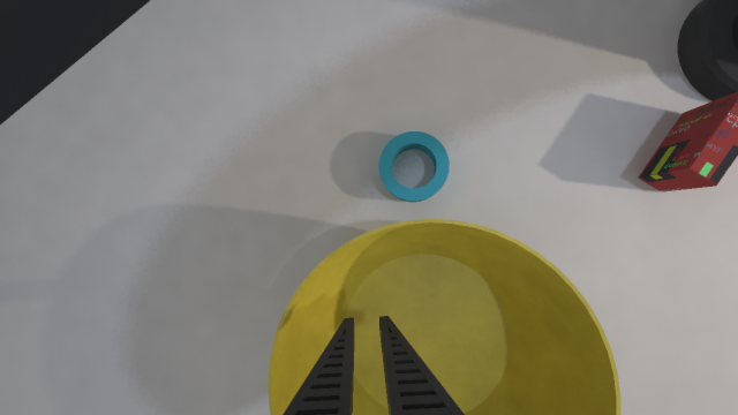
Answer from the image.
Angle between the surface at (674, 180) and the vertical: 0°
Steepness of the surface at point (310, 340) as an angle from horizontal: 71°
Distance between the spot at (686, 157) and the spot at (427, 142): 15.5 cm
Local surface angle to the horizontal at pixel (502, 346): 0°
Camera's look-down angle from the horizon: 83°
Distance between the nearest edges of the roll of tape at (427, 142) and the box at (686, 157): 13.3 cm
